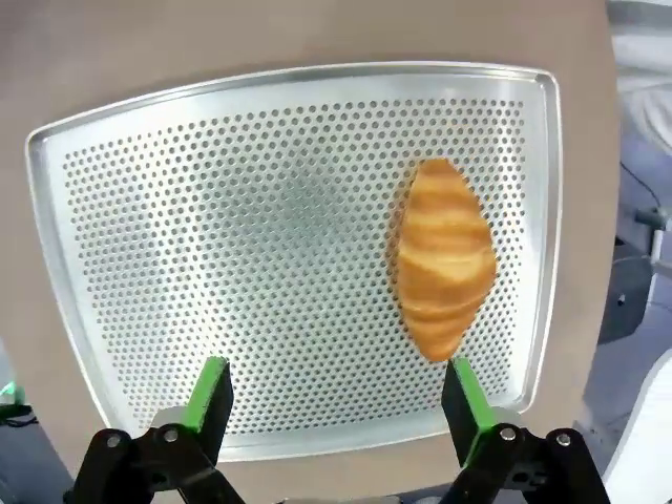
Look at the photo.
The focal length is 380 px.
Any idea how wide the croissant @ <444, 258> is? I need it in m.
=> roughly 0.069 metres
